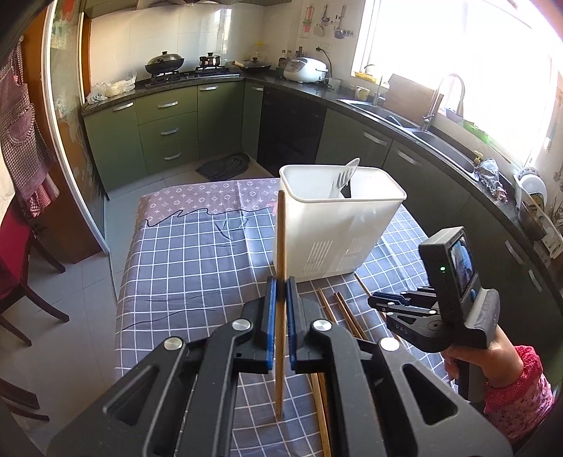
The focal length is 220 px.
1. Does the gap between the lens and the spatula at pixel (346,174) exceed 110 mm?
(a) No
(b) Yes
(b)
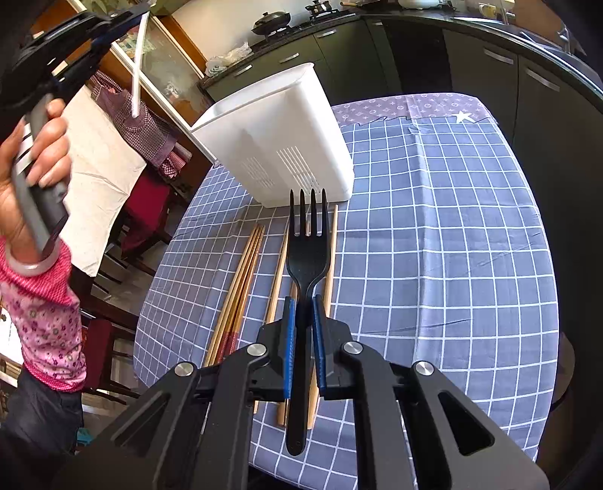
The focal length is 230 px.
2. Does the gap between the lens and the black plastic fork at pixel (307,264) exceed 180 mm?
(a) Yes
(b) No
(b)
